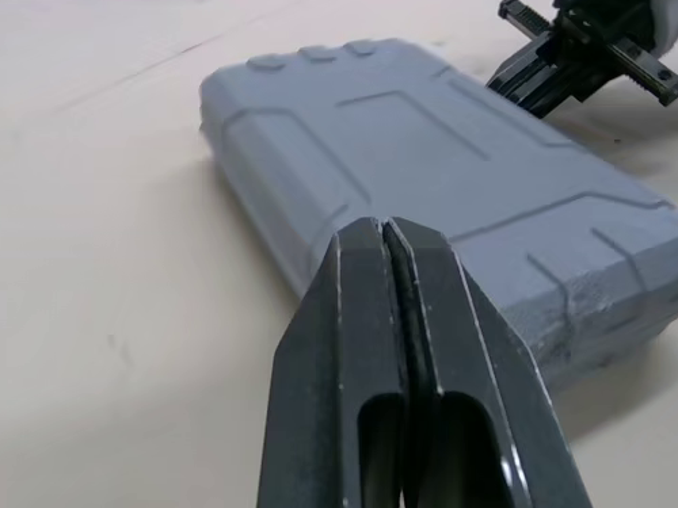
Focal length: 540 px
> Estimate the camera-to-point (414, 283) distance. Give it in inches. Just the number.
2.7
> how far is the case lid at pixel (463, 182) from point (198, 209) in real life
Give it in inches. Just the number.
4.3
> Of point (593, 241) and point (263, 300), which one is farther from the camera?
point (263, 300)
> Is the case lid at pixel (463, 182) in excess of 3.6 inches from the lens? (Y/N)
Y.
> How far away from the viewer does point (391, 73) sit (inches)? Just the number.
9.7
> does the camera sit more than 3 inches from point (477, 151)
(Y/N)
Y.
